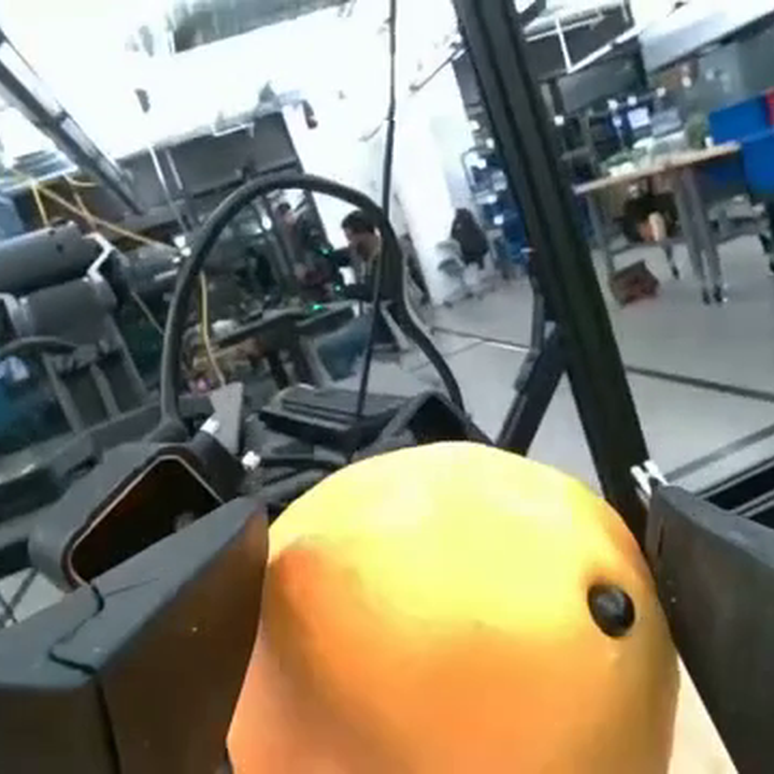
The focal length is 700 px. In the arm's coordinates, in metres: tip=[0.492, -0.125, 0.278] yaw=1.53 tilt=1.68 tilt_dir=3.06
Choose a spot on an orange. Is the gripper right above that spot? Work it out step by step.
Orange: at (448, 613)
Where the gripper would land: (452, 516)
Error right in the image ≈ -0.003 m
Error up in the image ≈ -0.023 m
Image right, in the arm's axes = (cos(yaw), sin(yaw)) = (cos(1.53), sin(1.53)) = (0.041, 0.999)
Image up, in the arm's axes = (-sin(yaw), cos(yaw)) = (-0.999, 0.041)
Move = error right * image right + error up * image up = -0.003 * (0.041, 0.999) + (-0.023) * (-0.999, 0.041) = (0.023, -0.004) m
Target = tip + move = (0.492, -0.125) + (0.023, -0.004) = (0.515, -0.129) m
Distance to move = sqrt(0.023^2 + (-0.004)^2) = 0.023 m
Lined up (within 0.02 m)? 0.023 >= 0.02, so no
